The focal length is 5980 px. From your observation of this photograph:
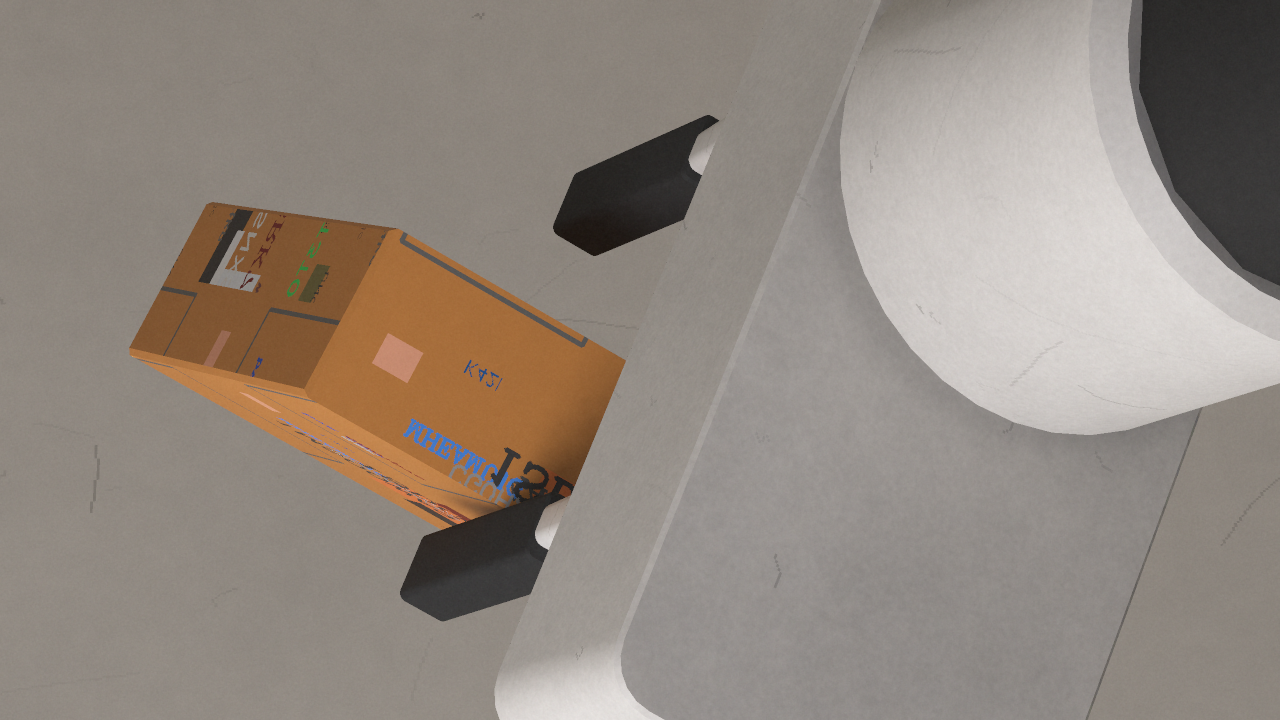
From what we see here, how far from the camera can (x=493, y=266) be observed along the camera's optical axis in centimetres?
135.4

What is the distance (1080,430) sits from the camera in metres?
0.682

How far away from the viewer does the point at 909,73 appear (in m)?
0.665

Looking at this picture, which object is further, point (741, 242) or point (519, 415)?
point (519, 415)

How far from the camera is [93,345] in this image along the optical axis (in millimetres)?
1337

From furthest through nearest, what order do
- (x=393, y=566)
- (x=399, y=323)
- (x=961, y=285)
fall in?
1. (x=393, y=566)
2. (x=399, y=323)
3. (x=961, y=285)

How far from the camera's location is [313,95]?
140.0cm

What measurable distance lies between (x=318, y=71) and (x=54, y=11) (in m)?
0.068

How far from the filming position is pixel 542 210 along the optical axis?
4.488 feet

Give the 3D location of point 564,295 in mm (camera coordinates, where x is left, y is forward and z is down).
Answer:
(17, 1346, -15)

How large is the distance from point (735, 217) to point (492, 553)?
10.2 centimetres

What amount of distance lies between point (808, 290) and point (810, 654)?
0.041 metres

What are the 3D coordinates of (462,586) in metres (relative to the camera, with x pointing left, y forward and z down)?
(0.023, 0.787, 0.030)

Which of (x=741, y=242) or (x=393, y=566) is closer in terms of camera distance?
(x=741, y=242)

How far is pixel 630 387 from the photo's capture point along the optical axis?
691 mm

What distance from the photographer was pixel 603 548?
673 millimetres

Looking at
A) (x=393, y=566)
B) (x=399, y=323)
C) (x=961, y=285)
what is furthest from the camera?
(x=393, y=566)

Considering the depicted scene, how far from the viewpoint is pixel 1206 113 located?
2.032ft

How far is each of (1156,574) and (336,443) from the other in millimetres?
481

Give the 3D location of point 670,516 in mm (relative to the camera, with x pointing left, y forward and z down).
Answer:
(-3, 662, 17)

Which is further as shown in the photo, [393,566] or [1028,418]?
[393,566]

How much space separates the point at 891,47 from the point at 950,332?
1.30 inches
